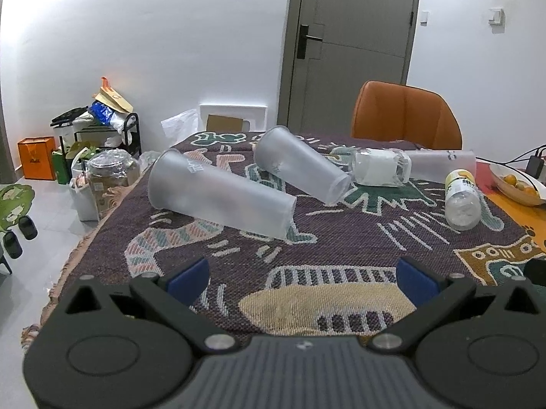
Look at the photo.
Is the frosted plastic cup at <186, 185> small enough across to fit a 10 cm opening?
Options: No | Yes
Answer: Yes
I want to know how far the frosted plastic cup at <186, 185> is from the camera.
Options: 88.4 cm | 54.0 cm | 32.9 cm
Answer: 32.9 cm
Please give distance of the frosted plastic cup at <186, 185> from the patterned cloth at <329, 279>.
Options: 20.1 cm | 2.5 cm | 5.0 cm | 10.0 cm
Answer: 20.1 cm
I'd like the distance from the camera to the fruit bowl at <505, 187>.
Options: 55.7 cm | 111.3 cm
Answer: 55.7 cm
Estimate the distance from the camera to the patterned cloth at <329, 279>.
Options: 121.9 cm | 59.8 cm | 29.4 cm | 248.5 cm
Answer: 29.4 cm
